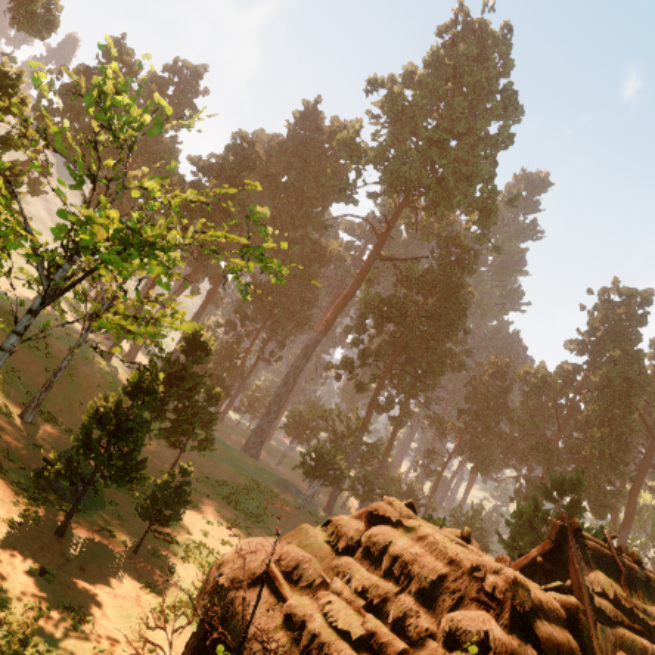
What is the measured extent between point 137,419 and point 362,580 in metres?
10.8

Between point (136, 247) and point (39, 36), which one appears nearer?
point (136, 247)

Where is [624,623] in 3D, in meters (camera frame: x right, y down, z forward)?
(7.59, 7.49, 12.49)

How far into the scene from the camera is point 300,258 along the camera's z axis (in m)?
57.8

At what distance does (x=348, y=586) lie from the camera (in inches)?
342

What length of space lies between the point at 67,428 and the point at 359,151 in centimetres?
3414

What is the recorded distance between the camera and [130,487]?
24.6 metres

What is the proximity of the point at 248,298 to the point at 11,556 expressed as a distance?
1005cm

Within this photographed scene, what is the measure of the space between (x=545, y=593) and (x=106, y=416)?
14.8 m

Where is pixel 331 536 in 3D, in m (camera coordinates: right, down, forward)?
(0.08, 4.22, 9.90)

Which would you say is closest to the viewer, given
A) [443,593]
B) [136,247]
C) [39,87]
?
[443,593]

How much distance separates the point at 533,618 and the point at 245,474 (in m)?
32.5

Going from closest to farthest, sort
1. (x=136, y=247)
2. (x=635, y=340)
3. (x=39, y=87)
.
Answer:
(x=136, y=247), (x=39, y=87), (x=635, y=340)

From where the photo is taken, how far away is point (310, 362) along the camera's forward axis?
79.2 meters

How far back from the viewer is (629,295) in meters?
53.8

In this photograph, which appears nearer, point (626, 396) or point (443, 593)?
point (443, 593)

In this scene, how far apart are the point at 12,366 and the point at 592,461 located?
49.4 m

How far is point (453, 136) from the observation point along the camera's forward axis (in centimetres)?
4424

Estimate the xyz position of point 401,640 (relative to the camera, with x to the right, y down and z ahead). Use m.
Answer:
(1.15, 4.80, 7.57)

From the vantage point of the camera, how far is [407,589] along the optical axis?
323 inches

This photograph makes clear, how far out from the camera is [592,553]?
45.2ft

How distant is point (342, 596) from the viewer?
843 centimetres

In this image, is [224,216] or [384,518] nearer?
[384,518]
